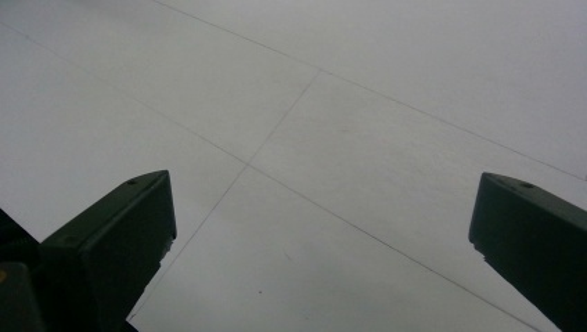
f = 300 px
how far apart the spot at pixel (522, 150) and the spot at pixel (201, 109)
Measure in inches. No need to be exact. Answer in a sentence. The direct distance between the spot at pixel (522, 150) and the spot at pixel (201, 109) works out to 8 inches.
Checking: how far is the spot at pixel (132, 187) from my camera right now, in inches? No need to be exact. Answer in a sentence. In camera coordinates, the spot at pixel (132, 187) has a depth of 3 inches.
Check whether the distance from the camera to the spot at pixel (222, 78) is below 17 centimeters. No
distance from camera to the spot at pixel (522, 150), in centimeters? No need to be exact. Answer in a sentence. The camera is separated from the spot at pixel (522, 150) by 19 centimeters.
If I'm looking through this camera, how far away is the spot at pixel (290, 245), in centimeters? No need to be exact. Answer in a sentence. The range from the camera to the spot at pixel (290, 245) is 17 centimeters.
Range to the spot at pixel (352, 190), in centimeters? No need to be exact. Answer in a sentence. From the viewpoint of this photo, the spot at pixel (352, 190) is 18 centimeters away.
